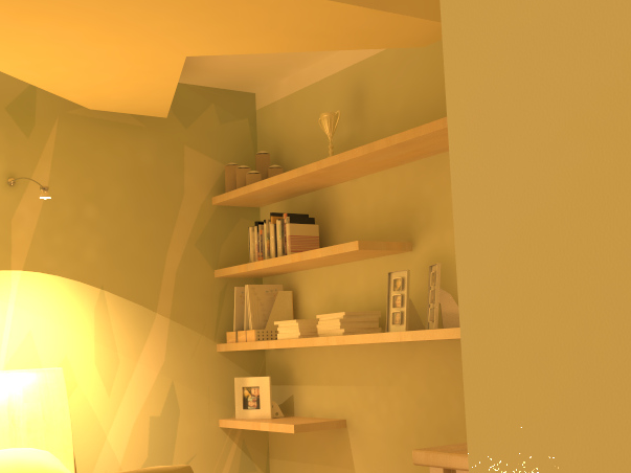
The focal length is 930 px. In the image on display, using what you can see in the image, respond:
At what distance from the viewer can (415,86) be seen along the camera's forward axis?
163 inches

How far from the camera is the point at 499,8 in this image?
908mm

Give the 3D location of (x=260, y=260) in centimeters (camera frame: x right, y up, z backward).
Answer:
(-28, -12, -480)

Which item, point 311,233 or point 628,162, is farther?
point 311,233

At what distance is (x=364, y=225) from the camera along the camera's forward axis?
4438 mm

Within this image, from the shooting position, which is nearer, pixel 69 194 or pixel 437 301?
pixel 437 301

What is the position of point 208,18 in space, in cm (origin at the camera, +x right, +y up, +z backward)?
(-39, 81, -345)

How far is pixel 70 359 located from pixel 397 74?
2.09 metres

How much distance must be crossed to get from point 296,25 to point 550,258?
2855 millimetres

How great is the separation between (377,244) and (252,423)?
1254 mm

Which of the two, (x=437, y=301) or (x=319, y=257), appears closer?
(x=437, y=301)

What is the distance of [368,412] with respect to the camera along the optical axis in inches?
172

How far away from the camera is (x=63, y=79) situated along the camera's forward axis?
4123mm

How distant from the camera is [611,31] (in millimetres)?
792

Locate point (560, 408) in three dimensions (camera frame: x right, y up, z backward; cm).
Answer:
(22, -15, -83)

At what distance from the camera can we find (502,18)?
2.96 feet

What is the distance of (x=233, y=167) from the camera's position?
506 cm

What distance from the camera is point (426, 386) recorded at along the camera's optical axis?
4.02 m

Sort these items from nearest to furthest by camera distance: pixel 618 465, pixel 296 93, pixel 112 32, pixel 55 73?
pixel 618 465
pixel 112 32
pixel 55 73
pixel 296 93

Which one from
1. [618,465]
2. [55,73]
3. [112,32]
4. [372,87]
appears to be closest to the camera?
[618,465]

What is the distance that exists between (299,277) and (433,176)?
1164mm

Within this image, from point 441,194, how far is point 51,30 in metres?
1.70

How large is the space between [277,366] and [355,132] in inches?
54.7
